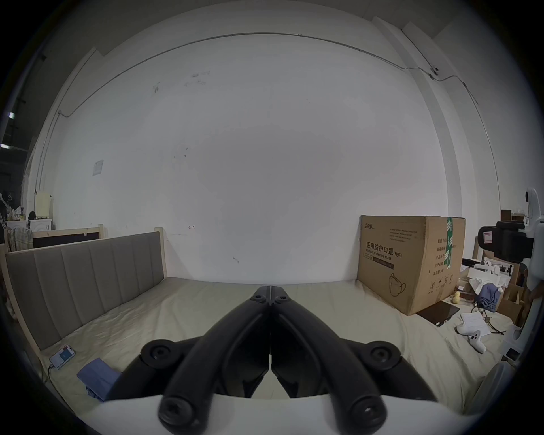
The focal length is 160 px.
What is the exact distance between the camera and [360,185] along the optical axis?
1.106 meters

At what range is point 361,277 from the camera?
1.045 m

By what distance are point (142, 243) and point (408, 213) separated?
209.4 centimetres

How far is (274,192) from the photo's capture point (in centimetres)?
109.1

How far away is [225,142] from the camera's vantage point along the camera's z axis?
3.516ft

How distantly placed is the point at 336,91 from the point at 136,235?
192.3 centimetres

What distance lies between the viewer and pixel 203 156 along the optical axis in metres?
1.067

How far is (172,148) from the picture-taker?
105.3 cm

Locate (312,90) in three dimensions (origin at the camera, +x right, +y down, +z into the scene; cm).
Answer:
(34.7, -111.1, 108.5)

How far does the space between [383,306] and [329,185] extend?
866mm

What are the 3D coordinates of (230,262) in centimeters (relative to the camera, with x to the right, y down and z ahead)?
(-29.8, 31.2, 108.6)

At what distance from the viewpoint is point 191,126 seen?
1.055 m

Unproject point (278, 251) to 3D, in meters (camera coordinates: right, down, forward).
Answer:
(0.045, 0.231, 1.097)

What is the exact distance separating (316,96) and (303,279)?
58.57 inches

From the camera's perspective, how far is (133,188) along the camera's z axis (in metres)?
1.032

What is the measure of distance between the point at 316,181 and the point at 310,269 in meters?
0.631

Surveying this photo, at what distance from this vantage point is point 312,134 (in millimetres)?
1090

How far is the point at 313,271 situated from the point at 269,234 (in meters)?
0.426
